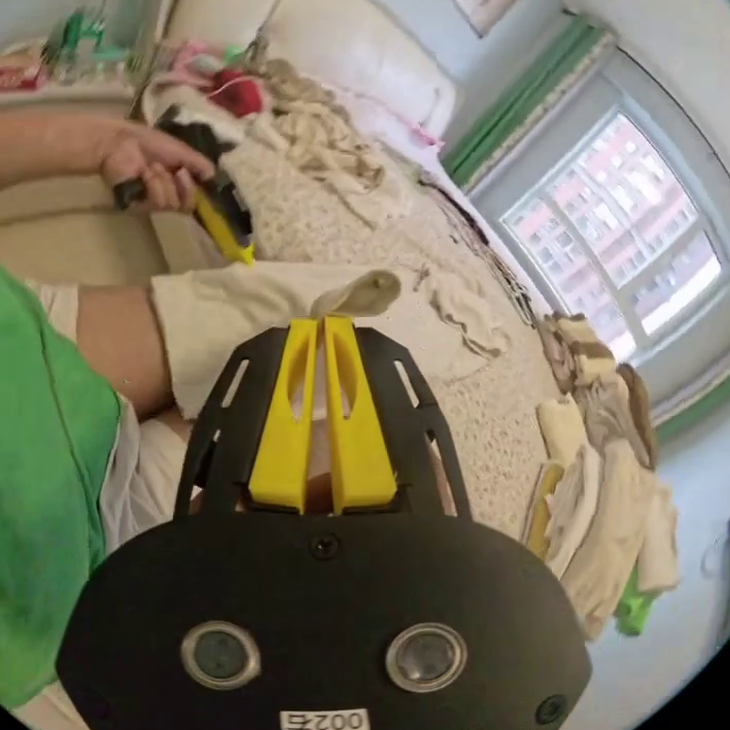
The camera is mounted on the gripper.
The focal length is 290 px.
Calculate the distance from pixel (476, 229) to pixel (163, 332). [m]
Roughly 1.772 m in a straight line.
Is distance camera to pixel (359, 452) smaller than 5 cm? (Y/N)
N
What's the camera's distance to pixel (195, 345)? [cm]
Somewhere near 32.9 cm.
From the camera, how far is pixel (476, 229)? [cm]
The depth is 158.7 cm.
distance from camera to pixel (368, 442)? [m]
The depth is 0.075 m.
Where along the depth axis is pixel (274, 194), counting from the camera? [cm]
That's 54.0 cm.
